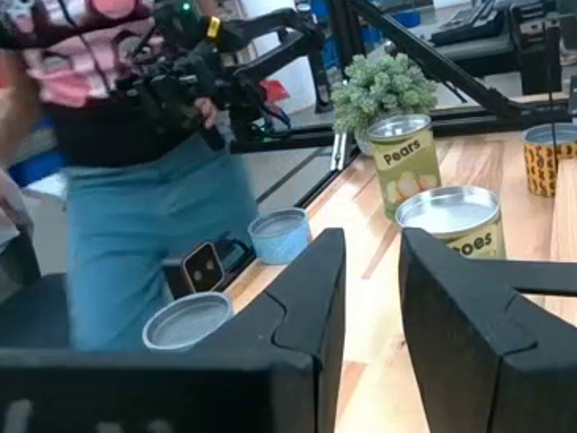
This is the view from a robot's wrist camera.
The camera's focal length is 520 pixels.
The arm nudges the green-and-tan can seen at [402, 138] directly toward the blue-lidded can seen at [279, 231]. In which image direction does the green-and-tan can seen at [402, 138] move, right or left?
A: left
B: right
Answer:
A: left
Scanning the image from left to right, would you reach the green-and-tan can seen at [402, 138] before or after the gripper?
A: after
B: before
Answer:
A: after
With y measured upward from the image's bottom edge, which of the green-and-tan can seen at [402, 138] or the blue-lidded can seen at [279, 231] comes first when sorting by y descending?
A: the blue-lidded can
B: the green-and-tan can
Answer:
B: the green-and-tan can
